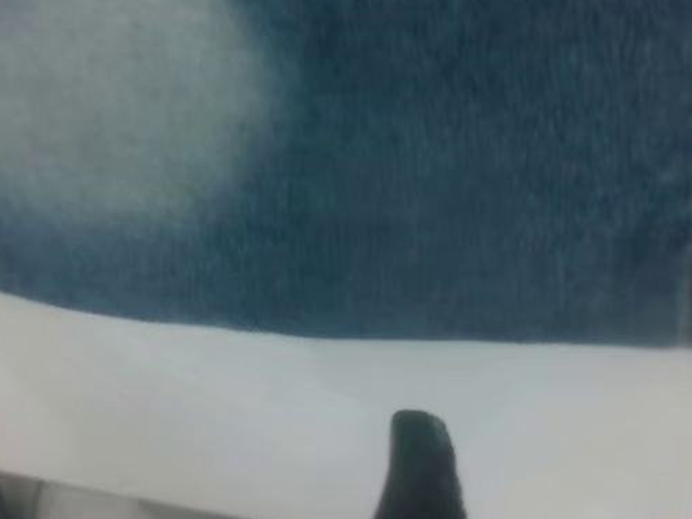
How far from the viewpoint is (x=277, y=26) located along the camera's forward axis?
0.691 ft

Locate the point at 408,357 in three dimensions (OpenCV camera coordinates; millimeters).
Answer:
(17, 27, 230)

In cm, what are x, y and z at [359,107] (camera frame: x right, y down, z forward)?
(0.3, -3.8, 20.9)

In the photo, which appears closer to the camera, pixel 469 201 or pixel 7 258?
pixel 469 201

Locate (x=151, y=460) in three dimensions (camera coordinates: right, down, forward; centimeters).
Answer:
(-7.0, 7.2, 30.2)

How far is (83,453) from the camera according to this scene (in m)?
0.322

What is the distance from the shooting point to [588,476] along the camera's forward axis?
211 millimetres

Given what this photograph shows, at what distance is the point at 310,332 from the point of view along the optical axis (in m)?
0.238

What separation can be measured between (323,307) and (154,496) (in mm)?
122

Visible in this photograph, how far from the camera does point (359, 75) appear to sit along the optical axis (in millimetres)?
206

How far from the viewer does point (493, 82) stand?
7.51 inches

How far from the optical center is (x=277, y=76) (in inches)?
8.43

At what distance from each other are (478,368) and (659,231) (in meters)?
0.059

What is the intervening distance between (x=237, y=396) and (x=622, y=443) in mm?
118

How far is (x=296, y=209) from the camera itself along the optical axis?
22.6 cm

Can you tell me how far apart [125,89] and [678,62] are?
14.5 centimetres

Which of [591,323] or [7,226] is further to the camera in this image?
[7,226]

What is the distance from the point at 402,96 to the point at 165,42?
7.0 cm

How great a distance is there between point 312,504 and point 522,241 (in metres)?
0.117

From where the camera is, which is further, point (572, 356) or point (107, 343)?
point (107, 343)

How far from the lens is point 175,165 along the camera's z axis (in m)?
0.237
